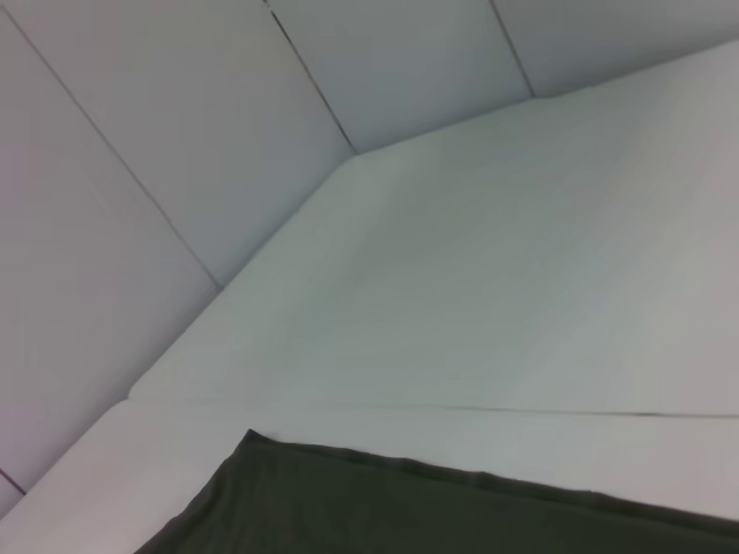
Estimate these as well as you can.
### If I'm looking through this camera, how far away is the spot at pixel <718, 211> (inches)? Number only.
22.8

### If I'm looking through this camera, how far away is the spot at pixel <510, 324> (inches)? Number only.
23.8

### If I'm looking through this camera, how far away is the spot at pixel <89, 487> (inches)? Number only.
31.0

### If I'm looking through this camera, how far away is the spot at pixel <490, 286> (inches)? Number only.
26.5

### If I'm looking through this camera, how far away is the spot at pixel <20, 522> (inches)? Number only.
31.8

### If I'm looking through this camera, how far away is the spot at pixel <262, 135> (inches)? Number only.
46.0

